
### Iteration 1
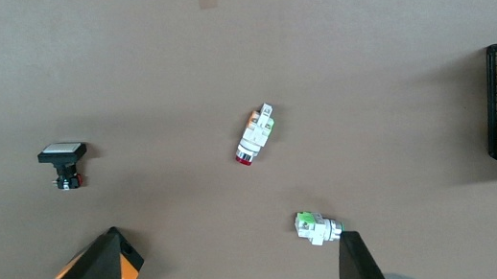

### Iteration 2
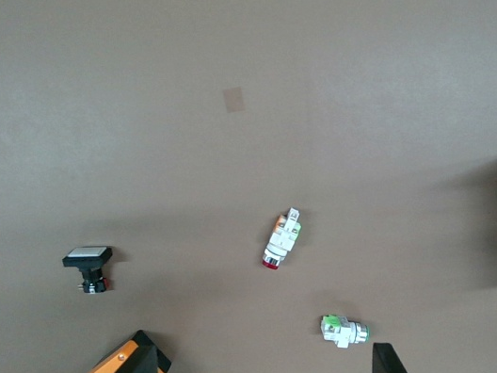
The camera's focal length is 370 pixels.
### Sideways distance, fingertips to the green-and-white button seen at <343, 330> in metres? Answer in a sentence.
The TCP must translate sideways to align with the green-and-white button seen at <343, 330>, by 0.082 metres to the right.

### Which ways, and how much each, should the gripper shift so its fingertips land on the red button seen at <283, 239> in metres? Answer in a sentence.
To land the fingertips on the red button seen at <283, 239>, translate the gripper 0.001 metres to the right, 0.005 metres up and 0.301 metres forward.

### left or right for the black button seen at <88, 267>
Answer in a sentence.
To reach the black button seen at <88, 267>, the hand has to go left.

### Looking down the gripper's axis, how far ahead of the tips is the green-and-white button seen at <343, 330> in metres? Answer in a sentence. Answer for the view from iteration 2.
Projected onto the approach axis, the distance from the fingertips to the green-and-white button seen at <343, 330> comes to 0.314 metres.

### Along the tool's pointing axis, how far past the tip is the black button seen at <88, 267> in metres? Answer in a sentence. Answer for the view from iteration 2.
Projected onto the approach axis, the distance from the fingertips to the black button seen at <88, 267> comes to 0.296 metres.

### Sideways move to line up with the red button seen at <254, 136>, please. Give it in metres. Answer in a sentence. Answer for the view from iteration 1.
The lateral offset of the red button seen at <254, 136> from the gripper fingertips is 0.009 metres to the right.

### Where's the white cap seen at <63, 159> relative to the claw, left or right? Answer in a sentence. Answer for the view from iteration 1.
With respect to the fingers, the white cap seen at <63, 159> is located on the left.

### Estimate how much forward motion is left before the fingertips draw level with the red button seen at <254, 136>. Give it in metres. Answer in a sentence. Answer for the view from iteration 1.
Measured along the approach axis, the fingertips are short of the red button seen at <254, 136> by 0.308 metres.

